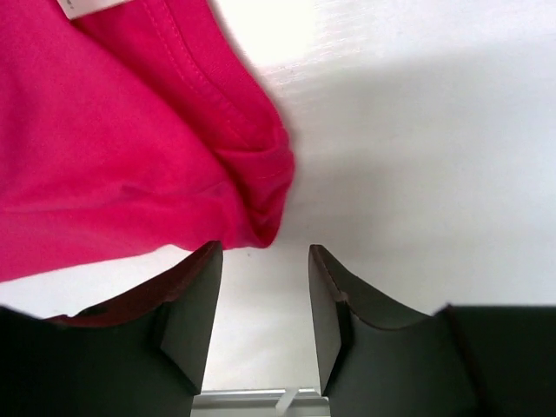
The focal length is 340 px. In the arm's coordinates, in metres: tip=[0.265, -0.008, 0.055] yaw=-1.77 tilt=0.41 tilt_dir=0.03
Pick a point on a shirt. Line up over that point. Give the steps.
Shirt: at (113, 156)
Spot straight below the gripper: (273, 211)
Error right in the image ~ -0.081 m
Error up in the image ~ 0.028 m
Image right, in the arm's axes = (cos(yaw), sin(yaw)) = (cos(-1.77), sin(-1.77)) = (-0.198, -0.980)
Image up, in the arm's axes = (-sin(yaw), cos(yaw)) = (0.980, -0.198)
Move = error right * image right + error up * image up = -0.081 * (-0.198, -0.980) + 0.028 * (0.980, -0.198) = (0.043, 0.074) m
New position = tip + move = (0.265, -0.008) + (0.043, 0.074) = (0.308, 0.066) m
Length of the move = sqrt(0.043**2 + 0.074**2) = 0.086 m
Lined up before the move (within 0.02 m)? 0.086 >= 0.02, so no
